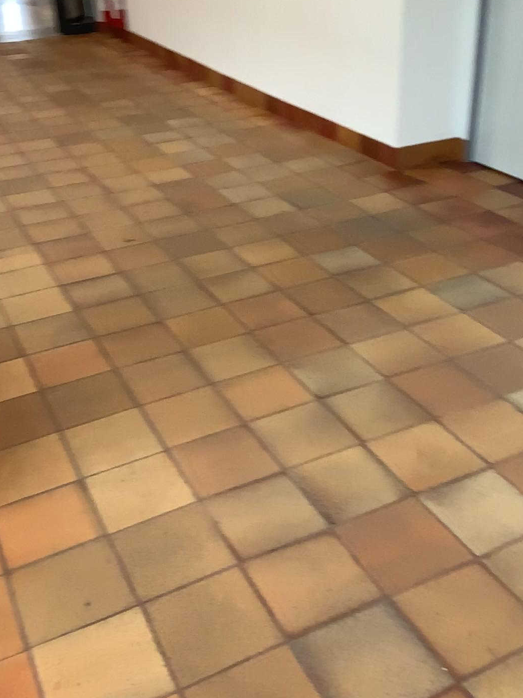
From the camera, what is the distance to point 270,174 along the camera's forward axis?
172 inches

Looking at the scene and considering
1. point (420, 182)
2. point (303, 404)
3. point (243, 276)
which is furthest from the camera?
point (420, 182)

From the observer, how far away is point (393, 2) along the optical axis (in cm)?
396

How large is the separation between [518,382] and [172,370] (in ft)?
3.69

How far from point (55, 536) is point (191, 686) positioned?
0.57 metres

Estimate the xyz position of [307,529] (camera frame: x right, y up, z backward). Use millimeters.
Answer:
(116, -450, -2037)

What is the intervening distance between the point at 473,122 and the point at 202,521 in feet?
9.79

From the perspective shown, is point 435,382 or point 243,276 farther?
point 243,276

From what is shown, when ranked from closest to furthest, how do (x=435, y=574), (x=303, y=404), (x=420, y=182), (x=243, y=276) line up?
(x=435, y=574) → (x=303, y=404) → (x=243, y=276) → (x=420, y=182)

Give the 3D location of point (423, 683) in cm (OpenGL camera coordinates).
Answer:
(33, -67, -165)

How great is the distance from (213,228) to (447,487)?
6.52ft

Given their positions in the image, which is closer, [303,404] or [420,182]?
[303,404]

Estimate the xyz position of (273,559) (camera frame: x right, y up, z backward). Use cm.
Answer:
(3, -50, -195)

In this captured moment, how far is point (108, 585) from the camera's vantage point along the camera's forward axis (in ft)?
6.21

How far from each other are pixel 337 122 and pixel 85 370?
2574mm

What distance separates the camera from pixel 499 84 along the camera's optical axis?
3.96m

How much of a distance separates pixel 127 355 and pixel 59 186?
74.3 inches

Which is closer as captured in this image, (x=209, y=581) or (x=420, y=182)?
(x=209, y=581)

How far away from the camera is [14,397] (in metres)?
2.59

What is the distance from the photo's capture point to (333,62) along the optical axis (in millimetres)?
4447

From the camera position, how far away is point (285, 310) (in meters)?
3.03

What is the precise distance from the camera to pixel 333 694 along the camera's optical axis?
1.64 m

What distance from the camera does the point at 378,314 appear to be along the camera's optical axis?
2984mm
